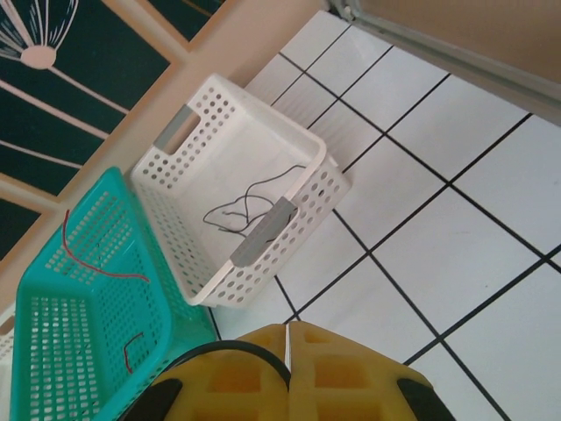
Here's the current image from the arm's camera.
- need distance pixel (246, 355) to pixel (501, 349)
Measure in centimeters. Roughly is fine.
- 26 centimeters
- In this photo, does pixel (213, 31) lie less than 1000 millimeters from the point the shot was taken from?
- yep
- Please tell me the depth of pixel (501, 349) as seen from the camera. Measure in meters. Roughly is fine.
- 0.25 meters
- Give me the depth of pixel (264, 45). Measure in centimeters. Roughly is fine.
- 59 centimeters
